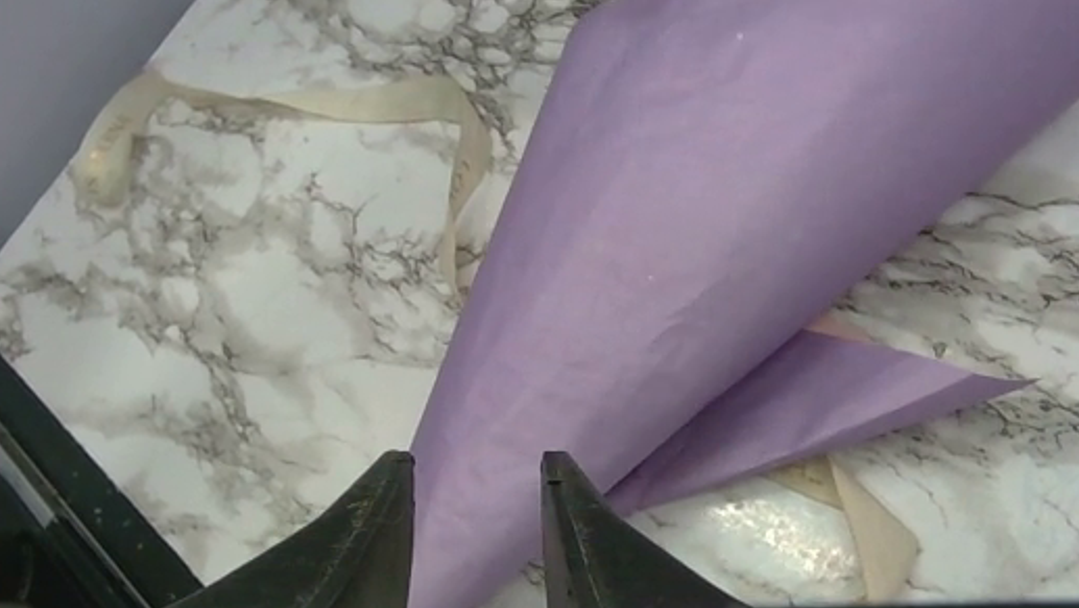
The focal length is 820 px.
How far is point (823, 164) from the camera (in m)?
0.286
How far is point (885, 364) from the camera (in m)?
0.301
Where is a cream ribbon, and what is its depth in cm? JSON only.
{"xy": [416, 99], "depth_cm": 50.1}
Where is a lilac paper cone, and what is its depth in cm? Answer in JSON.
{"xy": [760, 120], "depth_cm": 29.1}
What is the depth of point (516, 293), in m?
0.316
